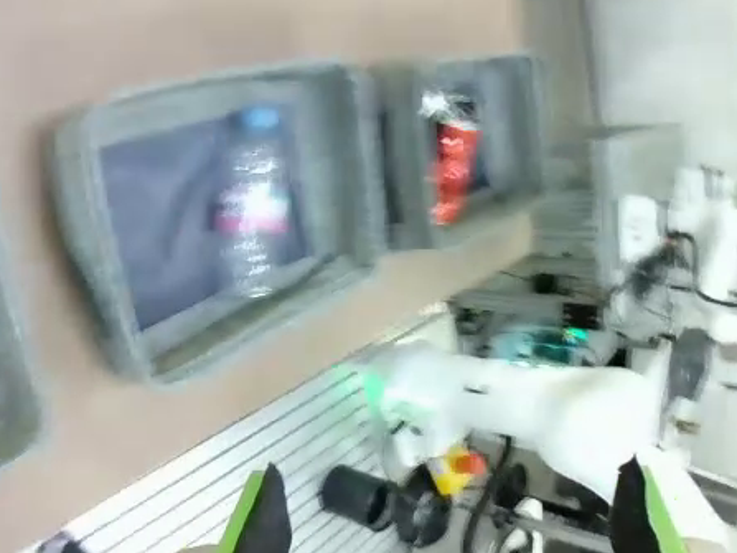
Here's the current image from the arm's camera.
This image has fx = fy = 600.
1. nearer the camera? the surface at (309, 297) or the surface at (450, 75)
a) the surface at (309, 297)
b) the surface at (450, 75)
a) the surface at (309, 297)
2. From the surface at (586, 88), how far is the surface at (198, 58)?
a) 120.2 in
b) 249.3 in
a) 120.2 in
3. Find the depth of the surface at (482, 174).
a) 18.3 in
b) 33.6 in
b) 33.6 in
